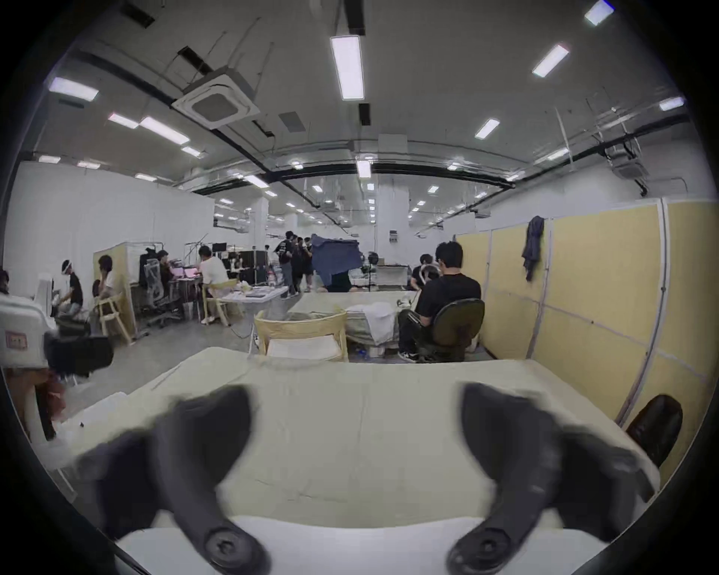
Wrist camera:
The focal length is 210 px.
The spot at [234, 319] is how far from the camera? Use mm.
3183 millimetres
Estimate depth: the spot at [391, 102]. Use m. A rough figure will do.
4.23 metres
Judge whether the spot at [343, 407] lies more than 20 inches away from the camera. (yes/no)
yes
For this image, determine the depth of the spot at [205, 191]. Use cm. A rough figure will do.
594 centimetres
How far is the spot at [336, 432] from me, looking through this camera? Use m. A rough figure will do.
0.58 metres
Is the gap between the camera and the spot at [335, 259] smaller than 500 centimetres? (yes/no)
yes
